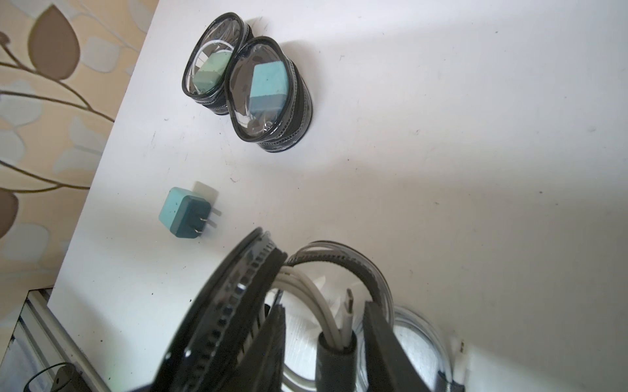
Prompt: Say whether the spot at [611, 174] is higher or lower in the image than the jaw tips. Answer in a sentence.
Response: The spot at [611, 174] is higher in the image.

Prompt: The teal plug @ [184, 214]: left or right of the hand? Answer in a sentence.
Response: To grasp the teal plug @ [184, 214], the jaws have to slide left.

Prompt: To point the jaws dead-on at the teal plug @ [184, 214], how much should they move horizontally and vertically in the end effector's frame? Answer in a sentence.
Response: The sideways and vertical offset from the gripper's axis to the teal plug @ [184, 214] is 14.1 cm left and 3.3 cm down.

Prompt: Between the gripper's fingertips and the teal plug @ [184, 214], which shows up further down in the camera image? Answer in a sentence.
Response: In the camera image, the gripper's fingertips appear further down.

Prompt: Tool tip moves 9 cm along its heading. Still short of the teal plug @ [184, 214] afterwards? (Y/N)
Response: Y

